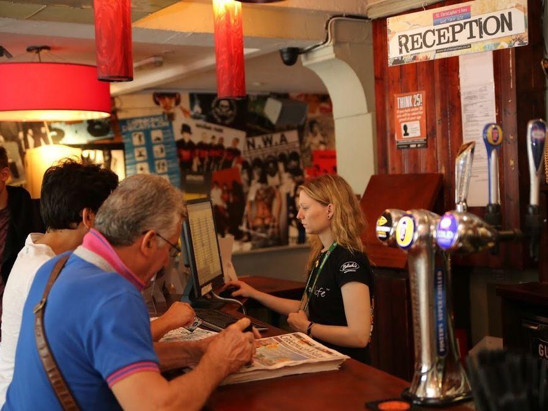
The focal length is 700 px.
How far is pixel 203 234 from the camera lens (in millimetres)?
3484

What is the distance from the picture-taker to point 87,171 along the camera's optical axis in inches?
95.3

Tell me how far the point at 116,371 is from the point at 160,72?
6226mm

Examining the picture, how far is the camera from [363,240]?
4.70 m

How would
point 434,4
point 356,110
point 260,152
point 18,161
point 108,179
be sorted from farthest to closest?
point 260,152
point 18,161
point 356,110
point 434,4
point 108,179

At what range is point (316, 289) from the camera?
114 inches

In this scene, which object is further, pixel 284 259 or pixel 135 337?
pixel 284 259

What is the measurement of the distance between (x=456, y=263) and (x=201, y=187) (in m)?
4.93

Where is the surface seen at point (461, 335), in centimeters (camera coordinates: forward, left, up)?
(456, -122, -85)

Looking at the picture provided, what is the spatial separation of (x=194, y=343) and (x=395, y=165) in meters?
3.03

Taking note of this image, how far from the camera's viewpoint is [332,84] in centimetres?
569

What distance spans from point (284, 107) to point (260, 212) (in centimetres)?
151

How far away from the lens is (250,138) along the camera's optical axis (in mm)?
9431

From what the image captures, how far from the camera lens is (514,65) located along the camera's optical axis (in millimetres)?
4086

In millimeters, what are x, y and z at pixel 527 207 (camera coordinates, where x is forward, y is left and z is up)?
(1577, -574, -5)

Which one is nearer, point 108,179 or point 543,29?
point 108,179

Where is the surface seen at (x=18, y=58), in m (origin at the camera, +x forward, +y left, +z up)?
(6.59, 2.41, 1.38)

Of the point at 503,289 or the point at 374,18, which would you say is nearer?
the point at 503,289

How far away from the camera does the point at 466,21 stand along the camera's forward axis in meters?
4.21

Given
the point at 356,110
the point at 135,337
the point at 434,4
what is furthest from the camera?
the point at 356,110

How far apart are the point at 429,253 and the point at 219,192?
7.50 m

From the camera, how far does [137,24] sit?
4376 mm

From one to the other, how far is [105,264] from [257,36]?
11.1 ft
